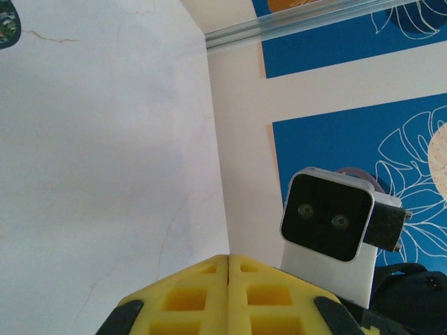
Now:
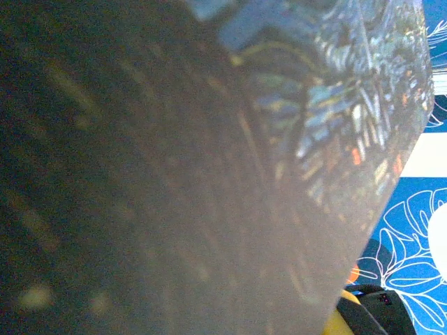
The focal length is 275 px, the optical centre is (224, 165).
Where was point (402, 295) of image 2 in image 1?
[404, 226]
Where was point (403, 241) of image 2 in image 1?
[401, 171]
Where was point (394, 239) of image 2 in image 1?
[392, 170]
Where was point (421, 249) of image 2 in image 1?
[421, 176]
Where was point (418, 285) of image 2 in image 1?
[419, 213]
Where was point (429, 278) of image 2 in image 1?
[431, 205]
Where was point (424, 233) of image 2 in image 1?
[423, 159]
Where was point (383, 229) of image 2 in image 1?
[379, 162]
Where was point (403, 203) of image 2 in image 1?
[398, 131]
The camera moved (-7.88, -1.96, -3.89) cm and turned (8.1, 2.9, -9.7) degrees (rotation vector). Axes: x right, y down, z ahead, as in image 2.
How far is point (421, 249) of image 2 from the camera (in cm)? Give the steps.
Same point in image 1: (421, 176)
Lens distortion: small
Corrected for the turn = (421, 176) rotated by (-8.1, -2.9, 9.7) degrees = (397, 246)
Shift in x = 397 - 421 = -24 px
Pixels from centre = 397 - 224 = 173 px
Depth = (focal length * move right - pixels from centre * move ahead) / shift = (275 * (-7.88) - 173 * (-3.89)) / (-24) = (-2167 - (-672.97)) / (-24) = -1494.03 / (-24) = 62.3 cm
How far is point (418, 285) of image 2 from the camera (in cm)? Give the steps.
Same point in image 1: (419, 213)
Lens distortion: small
Corrected for the turn = (419, 213) rotated by (-8.1, -2.9, 9.7) degrees = (393, 284)
Shift in x = 393 - 418 = -25 px
Pixels from centre = 393 - 224 = 169 px
Depth = (focal length * move right - pixels from centre * move ahead) / shift = (275 * (-7.88) - 169 * (-3.89)) / (-25) = (-2167 - (-657.41)) / (-25) = -1509.59 / (-25) = 60.4 cm
